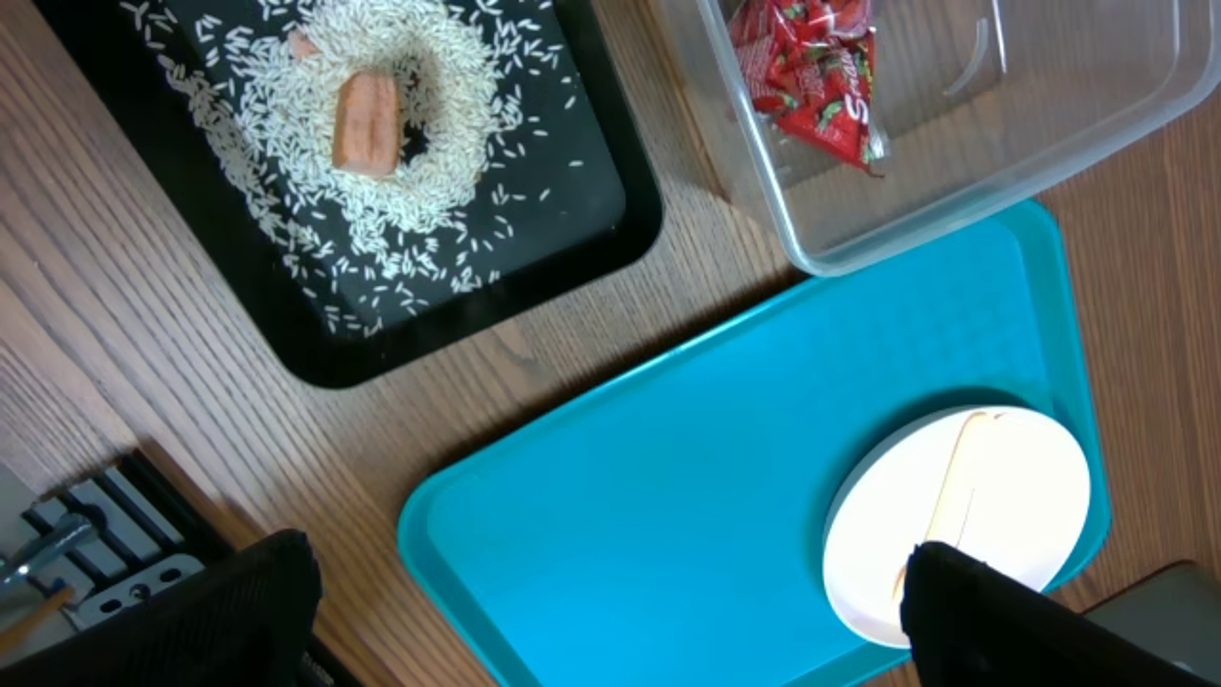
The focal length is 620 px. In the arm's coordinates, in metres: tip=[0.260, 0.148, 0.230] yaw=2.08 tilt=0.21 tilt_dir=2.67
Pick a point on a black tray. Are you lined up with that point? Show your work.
Black tray: pixel (561, 254)
Where the gripper would land: (532, 257)
Error right in the image: about 0.014 m
Error up in the image: about 0.001 m
Image right, in the arm's axes = (cos(yaw), sin(yaw)) = (cos(2.08), sin(2.08)) = (-0.487, 0.873)
Image up, in the arm's axes = (-sin(yaw), cos(yaw)) = (-0.873, -0.487)
Move = error right * image right + error up * image up = 0.014 * (-0.487, 0.873) + 0.001 * (-0.873, -0.487) = (-0.008, 0.012) m
New position = tip + move = (0.260, 0.148) + (-0.008, 0.012) = (0.252, 0.160) m
Length of the move = sqrt((-0.008)^2 + 0.012^2) = 0.014 m
Lined up (within 0.02 m)? 0.014 < 0.02, so yes
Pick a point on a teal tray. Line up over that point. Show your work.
Teal tray: pixel (613, 542)
Where the gripper would land: (532, 257)
Error right in the image: about 0.044 m
Error up in the image: about -0.179 m
Image right, in the arm's axes = (cos(yaw), sin(yaw)) = (cos(2.08), sin(2.08)) = (-0.487, 0.873)
Image up, in the arm's axes = (-sin(yaw), cos(yaw)) = (-0.873, -0.487)
Move = error right * image right + error up * image up = 0.044 * (-0.487, 0.873) + (-0.179) * (-0.873, -0.487) = (0.135, 0.126) m
New position = tip + move = (0.260, 0.148) + (0.135, 0.126) = (0.395, 0.274) m
Length of the move = sqrt(0.135^2 + 0.126^2) = 0.185 m
Lined up before the move (within 0.02 m)? 0.185 >= 0.02, so no
